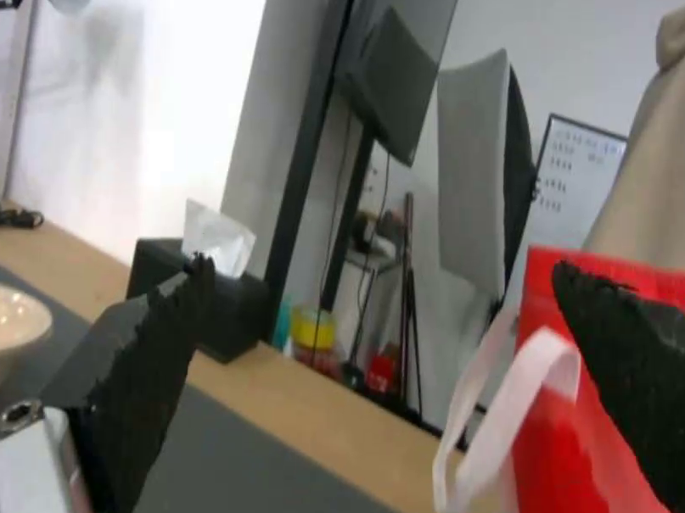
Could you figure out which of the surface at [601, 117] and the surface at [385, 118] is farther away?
The surface at [601, 117] is further away.
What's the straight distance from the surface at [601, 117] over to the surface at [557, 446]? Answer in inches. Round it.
About 109 inches, straight-line.
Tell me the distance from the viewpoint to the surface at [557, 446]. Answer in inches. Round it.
Around 9 inches.
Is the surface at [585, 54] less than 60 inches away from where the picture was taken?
No.
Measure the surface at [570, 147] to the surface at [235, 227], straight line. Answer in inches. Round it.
My estimate is 91 inches.
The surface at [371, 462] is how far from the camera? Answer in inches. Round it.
It's 23 inches away.
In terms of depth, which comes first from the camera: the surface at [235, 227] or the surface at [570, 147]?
Should be the surface at [235, 227].
